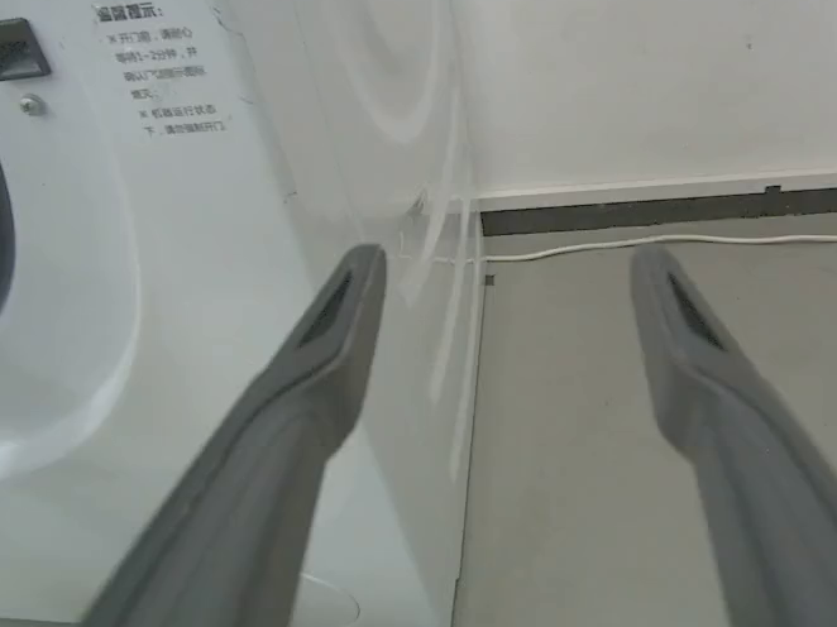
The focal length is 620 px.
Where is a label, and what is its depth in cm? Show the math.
Position in the image: (149, 39)
Edges: (133, 1), (187, 136)
Apparent size = √((187 - 133)² + (136 - 1)²) = 145 px
Physical size ≈ 4.7 cm
Depth = focal length × physical size / apparent size = 620 × 4.7 / 145 = 20.1 cm
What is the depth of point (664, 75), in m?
0.76
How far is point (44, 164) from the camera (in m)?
0.26
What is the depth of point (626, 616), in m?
0.48
